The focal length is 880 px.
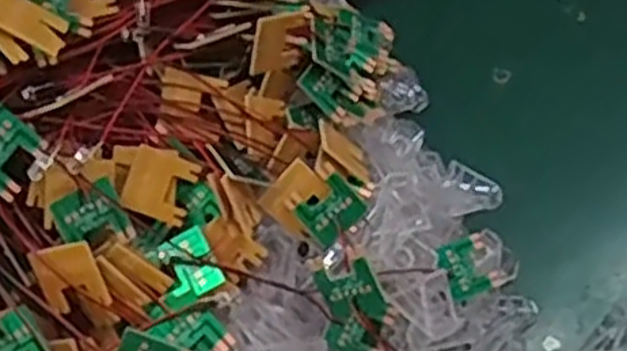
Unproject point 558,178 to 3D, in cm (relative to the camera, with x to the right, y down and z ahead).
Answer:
(12.3, 0.1, 44.9)

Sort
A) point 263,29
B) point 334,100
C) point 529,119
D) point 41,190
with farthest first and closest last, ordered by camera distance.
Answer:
point 529,119 → point 334,100 → point 263,29 → point 41,190

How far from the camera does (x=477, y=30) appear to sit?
51.1 centimetres

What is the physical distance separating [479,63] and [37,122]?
277 millimetres

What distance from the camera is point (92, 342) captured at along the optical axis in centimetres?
32.0

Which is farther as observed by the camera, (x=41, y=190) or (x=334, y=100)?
(x=334, y=100)

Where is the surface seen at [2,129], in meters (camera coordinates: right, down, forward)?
(-0.104, -0.015, 0.290)

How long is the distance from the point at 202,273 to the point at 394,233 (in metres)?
0.09

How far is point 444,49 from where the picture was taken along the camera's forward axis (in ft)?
1.66

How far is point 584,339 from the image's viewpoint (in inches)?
15.43

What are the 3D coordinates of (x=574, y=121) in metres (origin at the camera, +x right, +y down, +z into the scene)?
(0.140, -0.029, 0.478)

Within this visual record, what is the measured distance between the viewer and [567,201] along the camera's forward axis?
445 mm

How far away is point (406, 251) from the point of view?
366mm

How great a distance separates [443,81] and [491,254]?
0.13 meters

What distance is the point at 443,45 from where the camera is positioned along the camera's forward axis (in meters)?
0.51

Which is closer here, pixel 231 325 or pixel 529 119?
pixel 231 325

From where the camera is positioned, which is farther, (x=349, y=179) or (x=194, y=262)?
(x=349, y=179)

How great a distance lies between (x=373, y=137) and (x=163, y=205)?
0.11 m

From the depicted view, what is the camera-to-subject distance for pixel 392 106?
442mm

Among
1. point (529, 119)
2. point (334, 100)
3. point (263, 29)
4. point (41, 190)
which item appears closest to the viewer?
point (41, 190)

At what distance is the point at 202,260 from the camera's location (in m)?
0.33

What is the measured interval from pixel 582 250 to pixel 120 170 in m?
0.22
